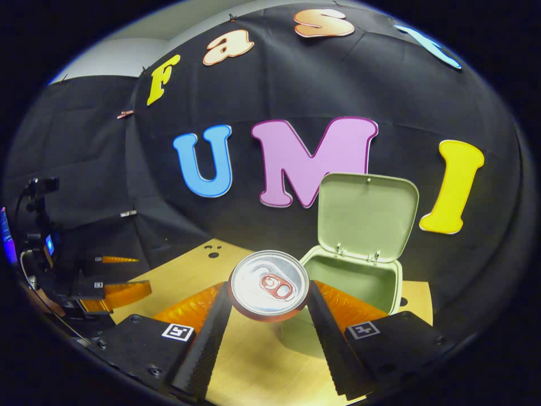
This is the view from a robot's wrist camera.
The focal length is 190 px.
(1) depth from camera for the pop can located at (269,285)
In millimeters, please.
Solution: The camera is 122 millimeters from the pop can located at (269,285).
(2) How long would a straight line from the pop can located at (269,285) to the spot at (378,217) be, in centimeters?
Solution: roughly 26.4 centimeters
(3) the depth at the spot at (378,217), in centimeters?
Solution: About 29.1 centimeters.
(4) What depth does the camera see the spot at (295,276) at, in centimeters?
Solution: The camera is 12.7 centimeters from the spot at (295,276).
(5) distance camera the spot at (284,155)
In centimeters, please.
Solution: The depth is 48.6 centimeters.
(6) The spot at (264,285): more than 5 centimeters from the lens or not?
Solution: Yes.
